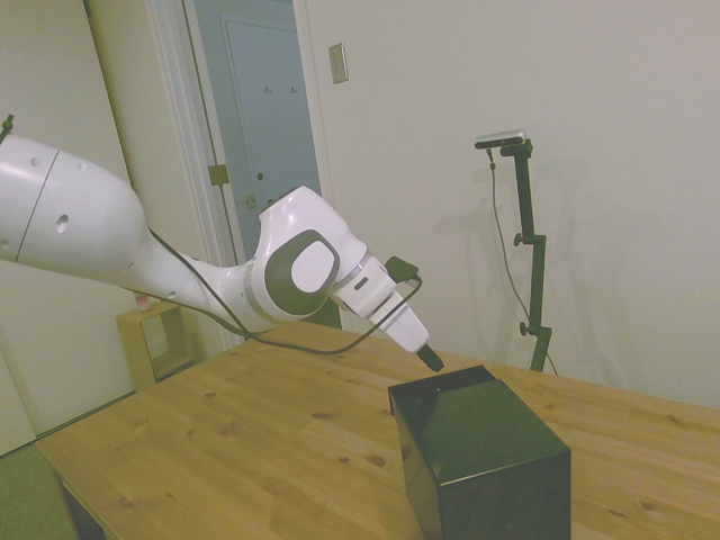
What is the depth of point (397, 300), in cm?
55.4
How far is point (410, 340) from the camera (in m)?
0.557
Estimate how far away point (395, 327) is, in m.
0.551
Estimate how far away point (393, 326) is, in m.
0.551
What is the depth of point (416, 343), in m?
0.560
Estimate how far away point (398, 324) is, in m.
0.552
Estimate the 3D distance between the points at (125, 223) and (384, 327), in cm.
30.8
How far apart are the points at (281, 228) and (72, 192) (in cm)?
22.0
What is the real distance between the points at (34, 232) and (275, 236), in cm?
23.5
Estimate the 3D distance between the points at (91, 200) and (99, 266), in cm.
6.1
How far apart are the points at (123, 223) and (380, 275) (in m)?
0.296
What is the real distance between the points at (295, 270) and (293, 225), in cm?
6.7
